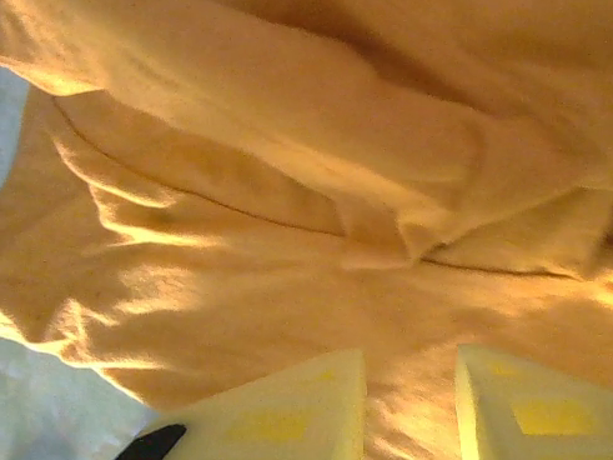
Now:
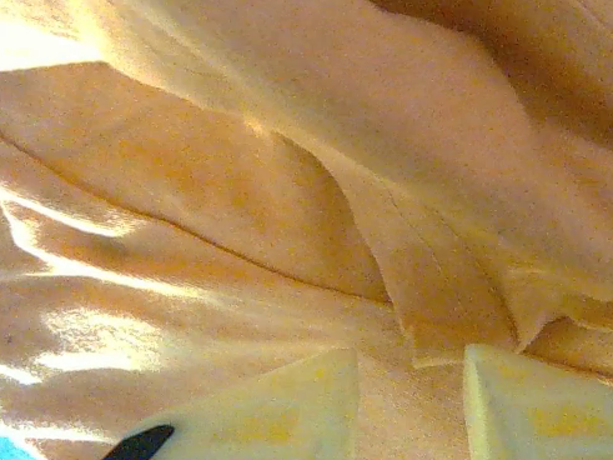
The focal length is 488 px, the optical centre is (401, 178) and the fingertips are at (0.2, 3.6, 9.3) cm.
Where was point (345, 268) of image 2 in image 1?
[310, 212]
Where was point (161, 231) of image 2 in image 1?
[193, 201]
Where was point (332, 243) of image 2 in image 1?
[302, 196]
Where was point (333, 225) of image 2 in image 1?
[303, 184]
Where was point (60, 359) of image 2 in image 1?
[131, 305]
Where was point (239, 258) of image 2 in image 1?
[243, 214]
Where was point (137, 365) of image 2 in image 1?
[182, 305]
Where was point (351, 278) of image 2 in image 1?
[314, 218]
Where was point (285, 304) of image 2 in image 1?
[274, 243]
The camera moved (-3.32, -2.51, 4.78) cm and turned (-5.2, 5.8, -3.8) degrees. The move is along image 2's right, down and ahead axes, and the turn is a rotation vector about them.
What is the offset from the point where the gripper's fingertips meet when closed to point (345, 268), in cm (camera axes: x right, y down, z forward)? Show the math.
Same point in image 1: (310, 212)
Lens distortion: small
Without the rotation = (310, 212) rotated by (5.2, -5.8, 3.8) degrees = (257, 160)
Shift in y = 160 - 268 = -108 px
Pixels from centre = 160 - 178 = -18 px
Depth = (focal length × move down - pixels from centre × move ahead) / shift = (488 × (-2.51) - (-18) × 4.78) / (-108) = (-1224.88 - (-86.04)) / (-108) = -1138.84 / (-108) = 10.5 cm
Right of the camera = (x - centre x) × depth / focal length = (345 - 401) × 10.5 / 488 = -1.2 cm
Down from the camera = (y - centre y) × depth / focal length = (268 - 178) × 10.5 / 488 = 1.9 cm
Offset = (right, down, depth) - fingertips = (-1.2, 1.9, 10.5) - (0.2, 3.6, 9.3) = (-1.4, -1.7, 1.2) cm
If I closed now, would that point be between the fingertips? no
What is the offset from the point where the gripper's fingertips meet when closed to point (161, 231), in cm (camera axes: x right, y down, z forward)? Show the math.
Same point in image 1: (193, 201)
Lens distortion: small
Without the rotation = (193, 201) rotated by (5.2, -5.8, 3.8) degrees = (132, 140)
Shift in y = 140 - 231 = -91 px
Pixels from centre = 140 - 178 = -38 px
Depth = (focal length × move down - pixels from centre × move ahead) / shift = (488 × (-2.51) - (-38) × 4.78) / (-91) = (-1224.88 - (-181.64)) / (-91) = -1043.24 / (-91) = 11.5 cm
Right of the camera = (x - centre x) × depth / focal length = (161 - 401) × 11.5 / 488 = -5.7 cm
Down from the camera = (y - centre y) × depth / focal length = (231 - 178) × 11.5 / 488 = 1.2 cm
Offset = (right, down, depth) - fingertips = (-5.7, 1.2, 11.5) - (0.2, 3.6, 9.3) = (-5.9, -2.4, 2.2) cm
If I closed now, would that point be between the fingertips? no
